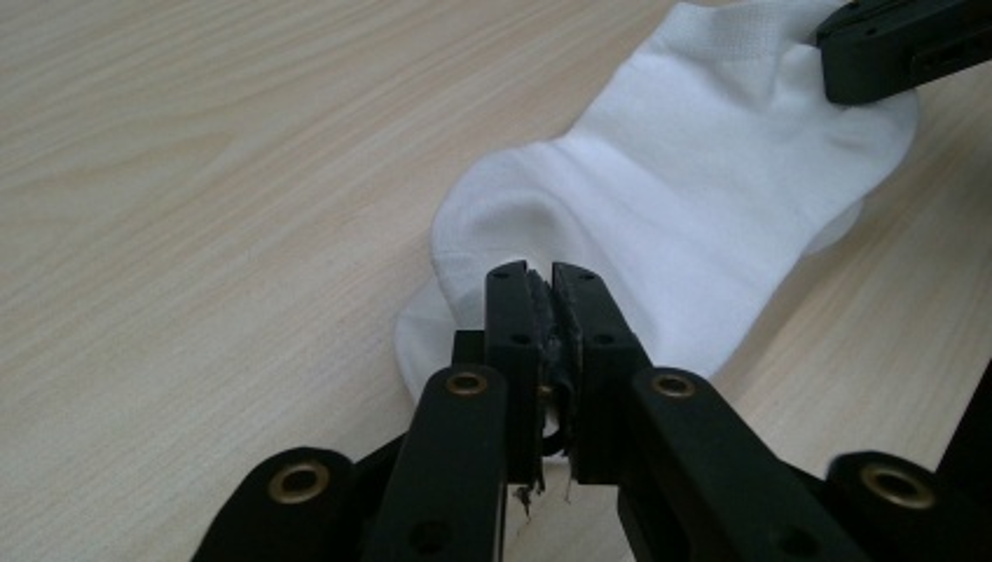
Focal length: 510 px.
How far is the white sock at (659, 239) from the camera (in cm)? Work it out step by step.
True span ≈ 8.0 cm
Edges: (573, 129), (739, 341)
Span in pixels = √((739 − 573)² + (341 − 129)²) = 269 px
Depth = focal length × true span ÷ span in pixels = 510 × 8.0 ÷ 269 = 15.2 cm
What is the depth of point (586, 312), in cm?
8.1
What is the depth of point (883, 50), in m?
0.14
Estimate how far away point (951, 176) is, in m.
0.21
